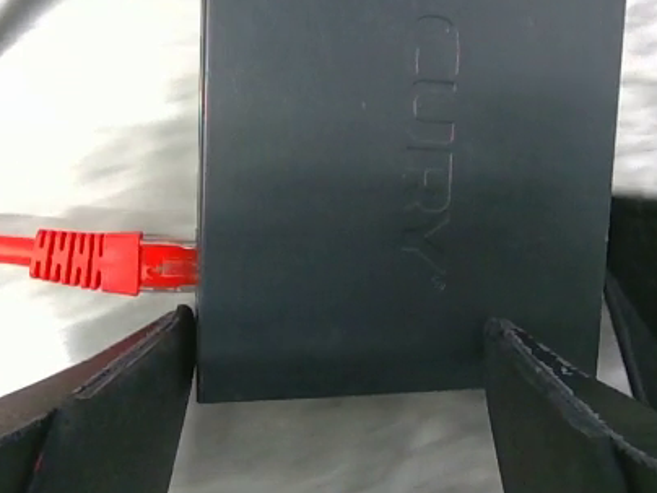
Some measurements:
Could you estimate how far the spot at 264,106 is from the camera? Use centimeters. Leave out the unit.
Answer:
13.4
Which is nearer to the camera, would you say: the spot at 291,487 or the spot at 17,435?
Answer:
spot at 17,435
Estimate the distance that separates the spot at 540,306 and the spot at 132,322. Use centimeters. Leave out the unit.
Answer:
9.9
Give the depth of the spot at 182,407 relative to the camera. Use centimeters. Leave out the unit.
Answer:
14.1
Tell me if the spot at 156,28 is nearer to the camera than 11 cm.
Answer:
no
